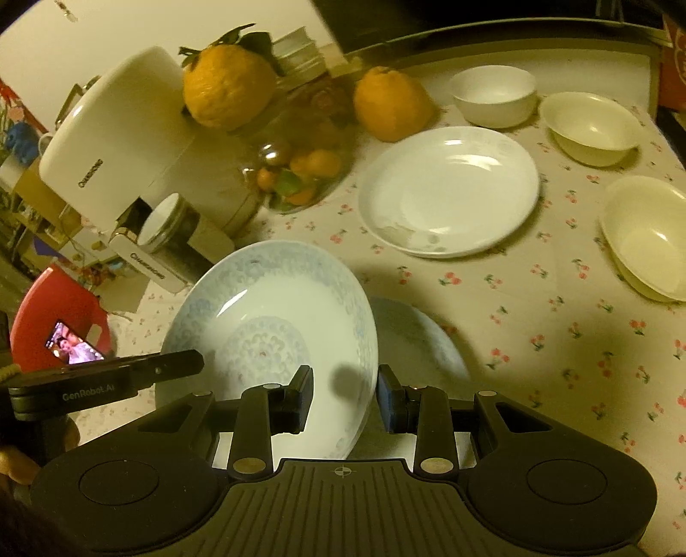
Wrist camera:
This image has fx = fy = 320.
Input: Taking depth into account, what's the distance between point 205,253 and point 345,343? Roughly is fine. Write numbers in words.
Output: two hundred twenty-seven millimetres
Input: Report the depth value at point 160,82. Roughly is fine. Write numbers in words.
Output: two hundred seventy-seven millimetres
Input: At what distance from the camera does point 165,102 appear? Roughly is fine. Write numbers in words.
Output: two hundred eighty-three millimetres
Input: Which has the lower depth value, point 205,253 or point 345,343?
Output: point 345,343
